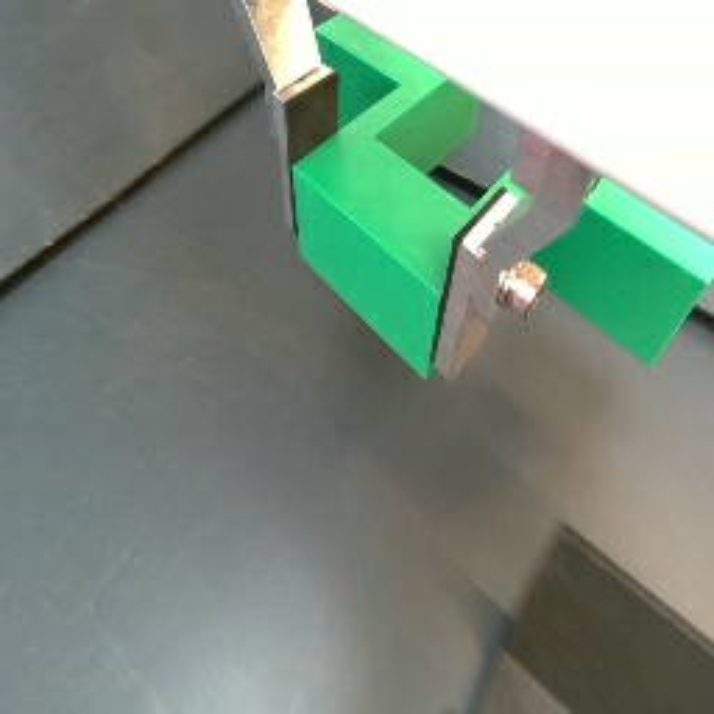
How far does the camera sit from pixel (x=589, y=118)? [cm] -> 6.4 cm
Estimate the true distance between pixel (x=338, y=545) and pixel (x=204, y=157). [cm] -> 21.9 cm
How far does the camera sit from pixel (x=121, y=595)? [cm] -> 16.7 cm
Is pixel (x=43, y=216) nearer to the camera than pixel (x=654, y=492), or the other way round? -> Pixel (x=654, y=492)
What is the direct line distance between pixel (x=352, y=430) and pixel (x=121, y=595)? [cm] -> 10.5 cm
Is pixel (x=352, y=430) in front of pixel (x=204, y=157), as seen from the camera? Write 1 for yes and 0 for no. -> 1
